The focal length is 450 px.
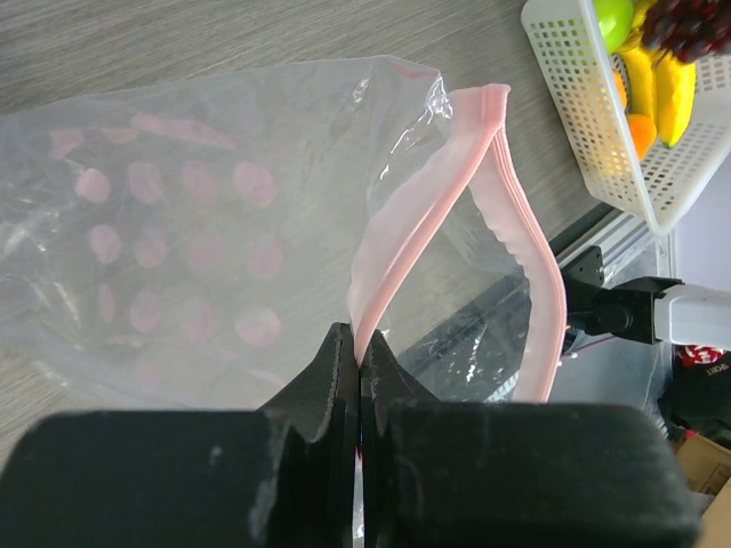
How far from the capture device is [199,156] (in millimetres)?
341

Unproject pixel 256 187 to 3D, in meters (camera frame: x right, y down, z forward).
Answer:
(-0.091, -0.073, 0.369)

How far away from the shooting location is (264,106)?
0.358 metres

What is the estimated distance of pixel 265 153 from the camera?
0.366 m

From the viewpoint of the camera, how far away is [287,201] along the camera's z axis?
0.386 metres

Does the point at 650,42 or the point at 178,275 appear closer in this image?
the point at 178,275

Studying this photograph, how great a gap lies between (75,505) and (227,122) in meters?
0.355

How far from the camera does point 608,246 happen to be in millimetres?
664

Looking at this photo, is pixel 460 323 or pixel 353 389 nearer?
pixel 353 389

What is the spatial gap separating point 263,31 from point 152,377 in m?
0.288

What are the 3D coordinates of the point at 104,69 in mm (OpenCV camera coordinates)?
(-177, -140, 300)

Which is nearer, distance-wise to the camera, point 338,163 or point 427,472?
point 427,472

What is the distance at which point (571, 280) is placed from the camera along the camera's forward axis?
60.7 centimetres

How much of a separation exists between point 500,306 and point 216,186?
378 mm

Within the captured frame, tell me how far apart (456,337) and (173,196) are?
353 mm

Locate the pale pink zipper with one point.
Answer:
[402,230]

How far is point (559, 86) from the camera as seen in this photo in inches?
19.42

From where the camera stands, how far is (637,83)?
570 millimetres
